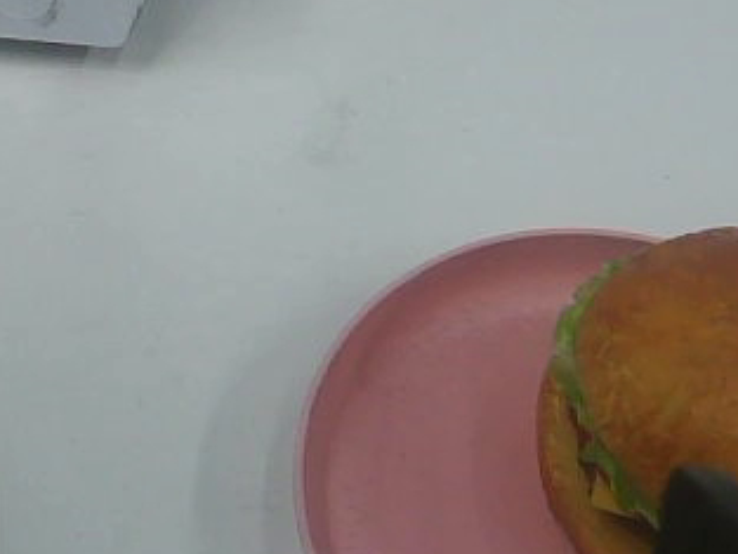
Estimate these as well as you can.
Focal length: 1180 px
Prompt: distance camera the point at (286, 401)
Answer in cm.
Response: ~42.2 centimetres.

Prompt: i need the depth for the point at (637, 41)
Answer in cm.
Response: ~55.7 centimetres.

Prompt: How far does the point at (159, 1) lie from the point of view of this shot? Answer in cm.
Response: ~55.8 centimetres.

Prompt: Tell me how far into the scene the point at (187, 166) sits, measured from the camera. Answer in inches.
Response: ~19.4 inches.

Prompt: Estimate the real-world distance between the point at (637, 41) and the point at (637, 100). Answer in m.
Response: ~0.041 metres.

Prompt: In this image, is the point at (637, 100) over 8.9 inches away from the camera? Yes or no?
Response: Yes.

